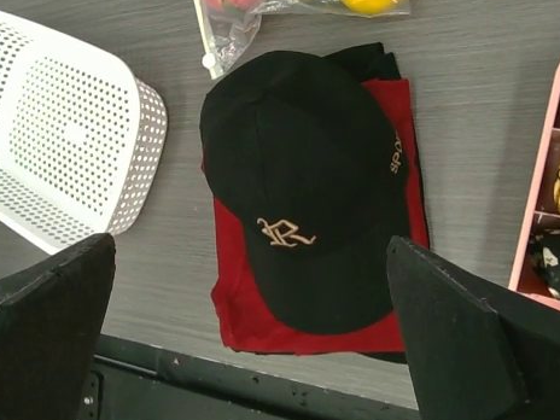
> Need the camera-distance difference: the surface at [187, 285] minus the surface at [319, 22].
8 cm
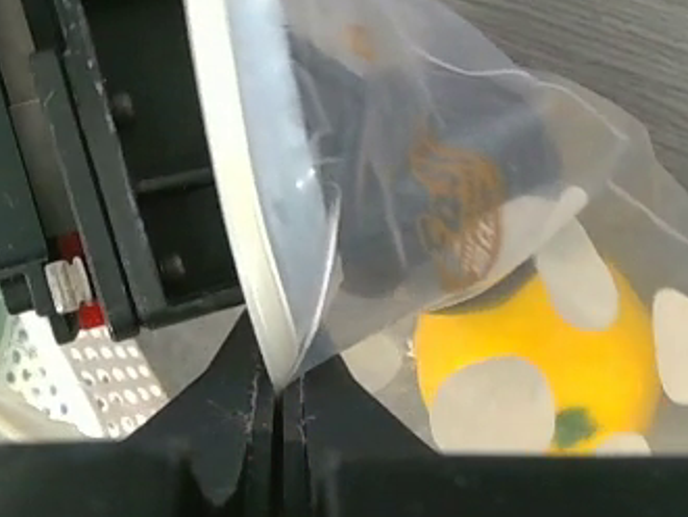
> Need the camera-distance difference: the surface at [161, 376] minus the surface at [634, 184].
9 cm
